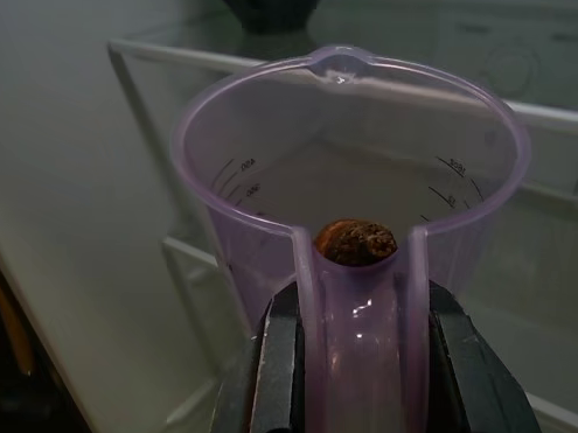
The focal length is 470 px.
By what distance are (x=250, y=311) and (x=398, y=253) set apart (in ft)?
0.143

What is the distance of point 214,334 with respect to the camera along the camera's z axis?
549mm

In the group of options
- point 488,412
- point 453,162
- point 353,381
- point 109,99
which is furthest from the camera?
point 109,99

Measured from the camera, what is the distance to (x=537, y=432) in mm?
63

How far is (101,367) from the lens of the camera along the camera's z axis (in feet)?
1.449

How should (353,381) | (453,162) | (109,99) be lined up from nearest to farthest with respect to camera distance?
(353,381) → (453,162) → (109,99)

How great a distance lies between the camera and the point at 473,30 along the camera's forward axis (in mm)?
445

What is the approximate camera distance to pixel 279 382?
0.070 meters

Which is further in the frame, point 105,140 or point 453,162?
point 105,140

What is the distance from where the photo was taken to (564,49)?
40.6cm

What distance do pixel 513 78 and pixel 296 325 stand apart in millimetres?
450

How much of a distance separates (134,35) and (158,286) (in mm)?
229

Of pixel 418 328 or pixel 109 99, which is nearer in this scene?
pixel 418 328

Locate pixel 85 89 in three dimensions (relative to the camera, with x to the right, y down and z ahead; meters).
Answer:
(-0.146, -0.092, 0.347)

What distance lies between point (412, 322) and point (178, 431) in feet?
1.742

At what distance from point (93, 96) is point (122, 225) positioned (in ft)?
0.366

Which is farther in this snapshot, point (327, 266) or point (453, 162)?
point (453, 162)

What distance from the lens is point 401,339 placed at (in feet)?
0.273

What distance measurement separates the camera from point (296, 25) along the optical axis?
0.339m

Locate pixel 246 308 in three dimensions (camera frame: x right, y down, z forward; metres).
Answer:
(-0.011, 0.024, 0.122)

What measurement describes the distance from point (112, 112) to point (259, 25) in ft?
0.439

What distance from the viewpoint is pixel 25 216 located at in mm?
345

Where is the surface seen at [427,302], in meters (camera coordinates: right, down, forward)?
(0.024, 0.015, 0.080)
